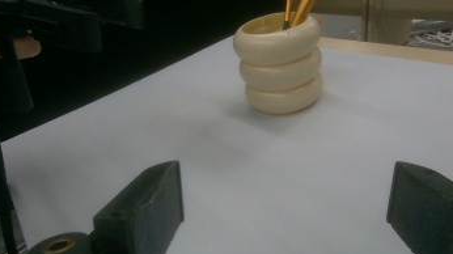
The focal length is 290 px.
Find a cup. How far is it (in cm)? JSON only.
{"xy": [279, 54], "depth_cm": 30.0}
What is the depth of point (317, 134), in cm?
31.2
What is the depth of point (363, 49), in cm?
51.4
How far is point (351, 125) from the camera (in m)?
0.315
